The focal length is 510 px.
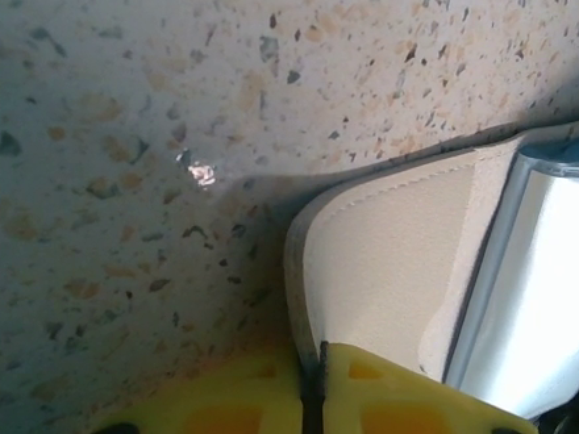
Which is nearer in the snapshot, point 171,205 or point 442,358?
point 171,205

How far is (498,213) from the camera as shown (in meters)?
0.130

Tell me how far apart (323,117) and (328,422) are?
0.043 m

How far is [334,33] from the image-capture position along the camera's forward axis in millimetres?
73

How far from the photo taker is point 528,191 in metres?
0.123

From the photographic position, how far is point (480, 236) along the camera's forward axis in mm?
130

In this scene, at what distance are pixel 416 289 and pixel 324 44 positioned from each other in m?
0.067

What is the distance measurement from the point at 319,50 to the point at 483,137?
2.32 inches

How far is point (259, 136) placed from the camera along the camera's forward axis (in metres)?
0.072

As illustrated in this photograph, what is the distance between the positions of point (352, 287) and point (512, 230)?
0.183ft

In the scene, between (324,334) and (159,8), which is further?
(324,334)

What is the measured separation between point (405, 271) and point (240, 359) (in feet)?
0.147

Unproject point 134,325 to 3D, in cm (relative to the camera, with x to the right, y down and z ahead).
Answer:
(-2.2, 1.5, 7.3)

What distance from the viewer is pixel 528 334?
0.496 ft

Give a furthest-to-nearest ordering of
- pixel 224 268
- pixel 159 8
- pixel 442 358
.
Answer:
pixel 442 358
pixel 224 268
pixel 159 8

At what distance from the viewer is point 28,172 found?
5.4cm

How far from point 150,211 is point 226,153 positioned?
13 millimetres

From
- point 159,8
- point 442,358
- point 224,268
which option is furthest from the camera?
point 442,358

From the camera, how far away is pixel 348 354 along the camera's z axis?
85 mm

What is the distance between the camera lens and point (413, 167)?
9.7cm

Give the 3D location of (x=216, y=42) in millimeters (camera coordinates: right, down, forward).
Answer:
(-9, -21, 61)

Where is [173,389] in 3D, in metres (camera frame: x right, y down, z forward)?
(-0.019, 0.028, 0.085)

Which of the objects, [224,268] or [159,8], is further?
[224,268]
